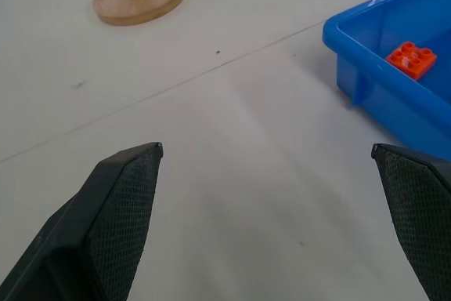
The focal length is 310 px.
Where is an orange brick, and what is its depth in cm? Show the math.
Position in the image: (414, 61)
Opposite edges: (397, 47), (428, 68)
Apparent size = √((428 - 397)² + (68 - 47)²) = 37 px
True size ≈ 3.0 cm
Distance = focal length · true size / apparent size = 310 · 3.0 / 37 = 25.1 cm
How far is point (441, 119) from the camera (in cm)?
15.1
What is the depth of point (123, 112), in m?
0.270
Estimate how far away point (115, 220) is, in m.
0.066
